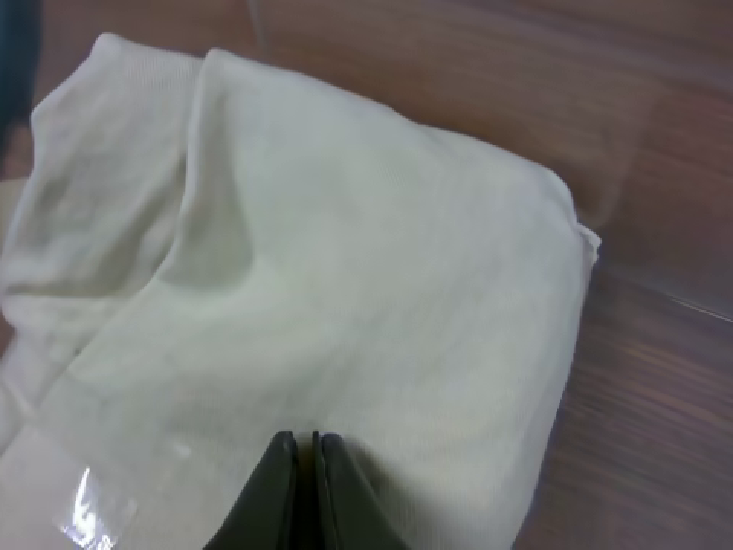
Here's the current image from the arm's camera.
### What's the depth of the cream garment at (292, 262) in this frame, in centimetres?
Roughly 10.6 cm.

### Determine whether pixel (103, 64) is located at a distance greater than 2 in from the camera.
Yes.

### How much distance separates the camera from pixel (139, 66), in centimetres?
Roughly 10.9 cm.

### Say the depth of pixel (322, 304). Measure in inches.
Roughly 4.0 in.

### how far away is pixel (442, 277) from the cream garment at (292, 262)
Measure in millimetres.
Roughly 31 mm.

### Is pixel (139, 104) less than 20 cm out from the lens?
Yes.

